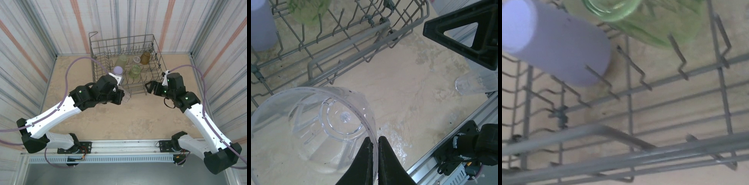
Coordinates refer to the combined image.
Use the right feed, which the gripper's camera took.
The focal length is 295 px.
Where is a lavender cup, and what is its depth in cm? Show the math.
Location: (552, 40)
Opposite edges: (537, 68), (566, 12)
Size in the image = √((566 - 537)² + (68 - 12)²) = 63 px
True size ≈ 7.0 cm
Depth = focal length · true size / size in the image = 295 · 7.0 / 63 = 32.8 cm
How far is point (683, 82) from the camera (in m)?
0.357
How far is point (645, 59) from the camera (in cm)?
39.8
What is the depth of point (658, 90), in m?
0.373
